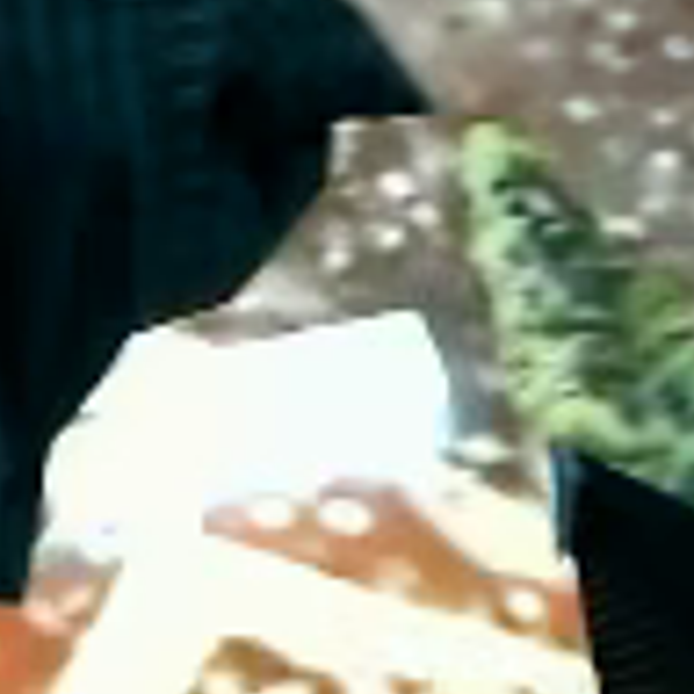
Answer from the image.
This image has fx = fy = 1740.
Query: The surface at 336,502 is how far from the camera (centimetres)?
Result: 49.9
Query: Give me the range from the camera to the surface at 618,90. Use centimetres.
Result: 60.4
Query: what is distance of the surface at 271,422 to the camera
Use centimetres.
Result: 50.5
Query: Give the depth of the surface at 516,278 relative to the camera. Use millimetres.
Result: 553
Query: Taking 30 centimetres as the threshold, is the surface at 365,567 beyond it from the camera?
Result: Yes
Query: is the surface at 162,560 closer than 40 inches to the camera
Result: Yes
